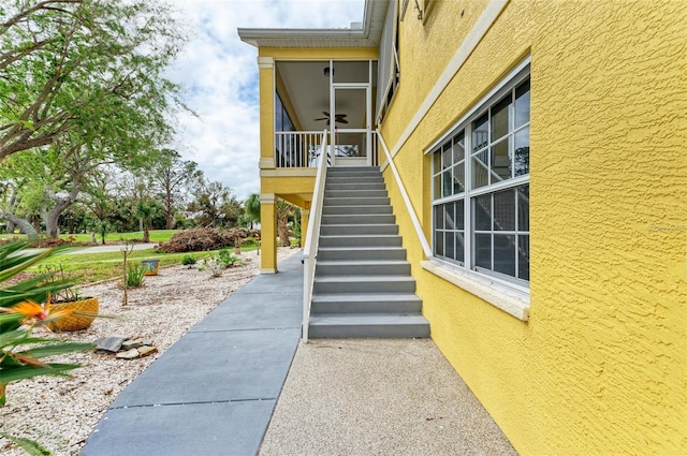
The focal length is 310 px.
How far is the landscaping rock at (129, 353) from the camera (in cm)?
336.2
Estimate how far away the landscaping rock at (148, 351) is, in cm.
345.9
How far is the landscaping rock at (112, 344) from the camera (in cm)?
350.4
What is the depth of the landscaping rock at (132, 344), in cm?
358.2
